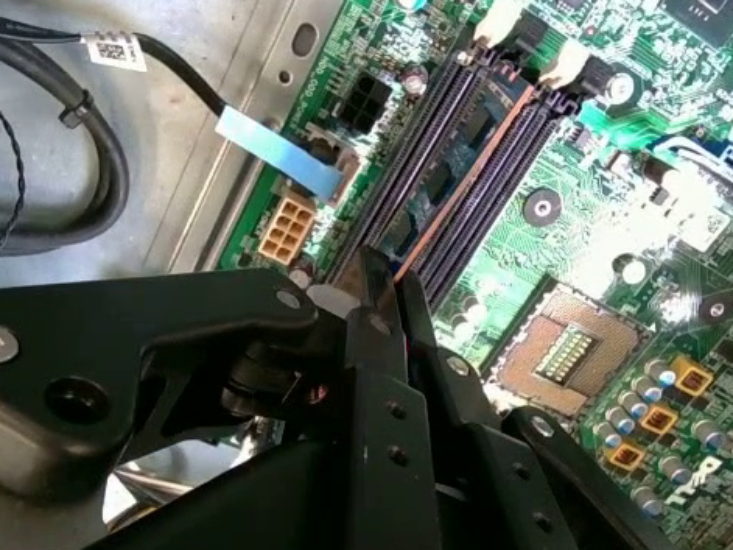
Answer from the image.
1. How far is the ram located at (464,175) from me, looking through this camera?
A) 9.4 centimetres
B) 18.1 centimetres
B
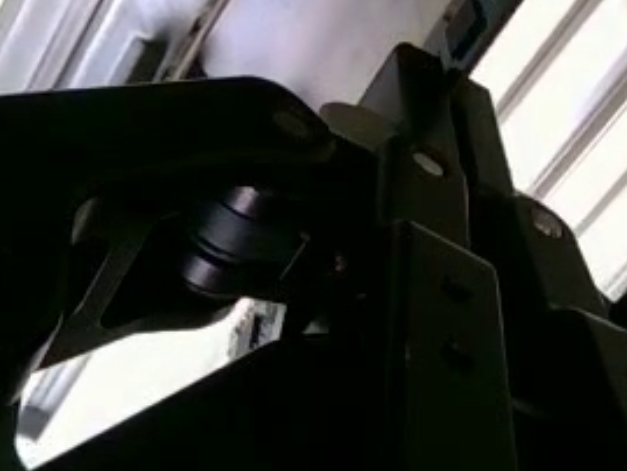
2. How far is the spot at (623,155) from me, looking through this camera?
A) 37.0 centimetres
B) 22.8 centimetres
B
